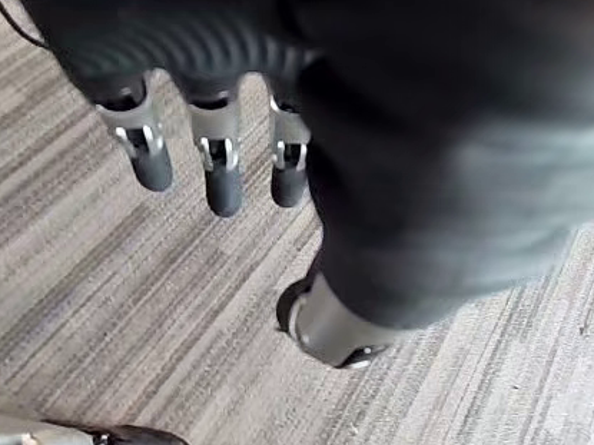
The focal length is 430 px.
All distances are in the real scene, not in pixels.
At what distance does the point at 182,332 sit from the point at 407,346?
1.138ft

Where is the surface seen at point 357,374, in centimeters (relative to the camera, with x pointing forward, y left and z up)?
(61.7, -8.7, -22.1)

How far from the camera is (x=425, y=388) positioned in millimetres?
652

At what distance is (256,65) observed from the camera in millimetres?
68

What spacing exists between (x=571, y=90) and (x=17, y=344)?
1.871 feet

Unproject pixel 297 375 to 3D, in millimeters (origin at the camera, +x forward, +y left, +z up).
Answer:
(581, 0, -212)

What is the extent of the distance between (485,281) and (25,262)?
57.2 cm

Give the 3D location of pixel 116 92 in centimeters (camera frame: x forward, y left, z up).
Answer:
(11.0, 4.5, 3.2)

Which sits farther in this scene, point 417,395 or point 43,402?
point 417,395

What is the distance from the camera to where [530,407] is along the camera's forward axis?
720 mm

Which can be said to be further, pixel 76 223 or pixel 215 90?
pixel 76 223

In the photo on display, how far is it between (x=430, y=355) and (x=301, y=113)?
68.9 cm

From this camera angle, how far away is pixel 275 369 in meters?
0.572

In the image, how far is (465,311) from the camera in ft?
2.427

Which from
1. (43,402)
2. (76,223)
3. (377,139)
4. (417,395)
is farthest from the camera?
(417,395)

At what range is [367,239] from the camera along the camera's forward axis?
6.1cm

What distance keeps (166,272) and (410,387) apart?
39.8cm

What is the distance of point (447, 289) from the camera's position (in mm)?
63

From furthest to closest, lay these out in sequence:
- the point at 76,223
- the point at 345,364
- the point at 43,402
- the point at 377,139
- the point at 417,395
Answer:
the point at 417,395
the point at 76,223
the point at 43,402
the point at 345,364
the point at 377,139

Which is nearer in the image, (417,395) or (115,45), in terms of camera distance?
(115,45)

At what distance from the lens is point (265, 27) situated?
0.058 metres

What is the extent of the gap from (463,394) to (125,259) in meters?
0.549

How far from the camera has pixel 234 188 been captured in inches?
7.32
